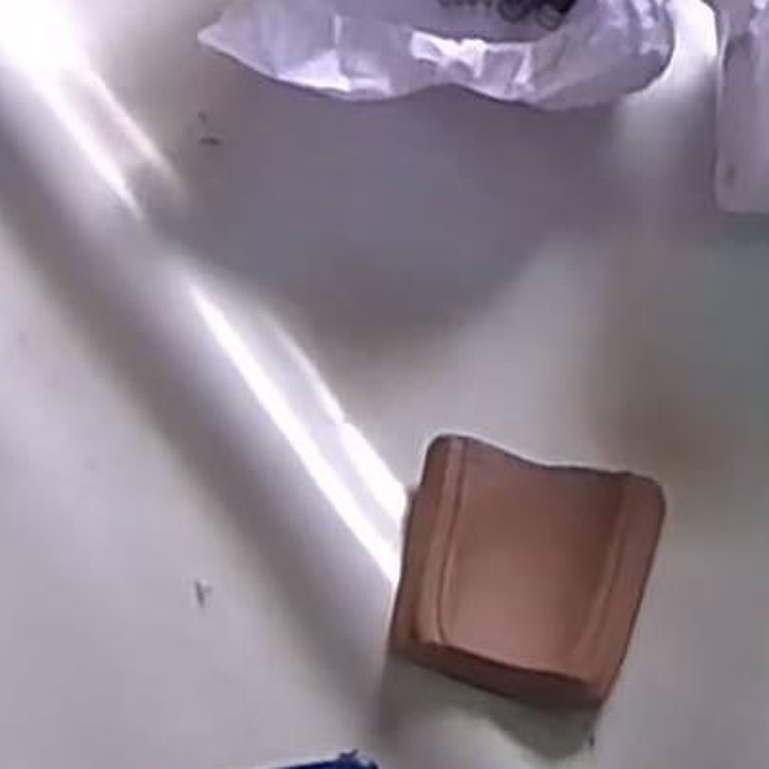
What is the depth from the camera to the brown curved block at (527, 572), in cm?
51.2
